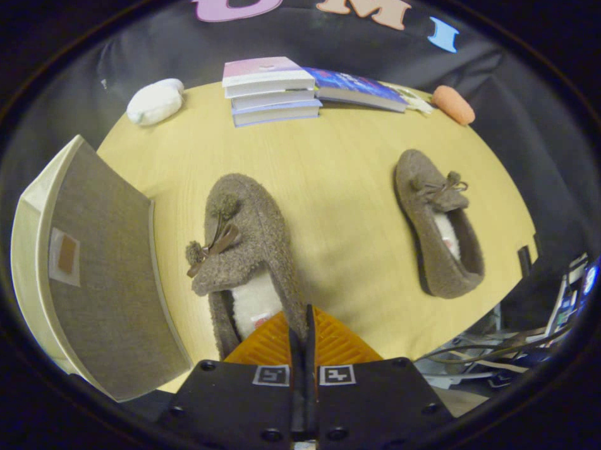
Looking at the table seen at (338,156) and point (358,346), the one further back is the table seen at (338,156).
Of point (214,137) and point (428,342), the more distant from the viewpoint is point (214,137).
The distance from the camera to point (382,340) is 0.184 m.
As far as I can tell, point (138,200) is 0.212 m from the camera.
Seen from the camera, point (410,196) lies at a depth of 0.230 m.
The picture puts point (326,279) at a depth of 0.216 m.
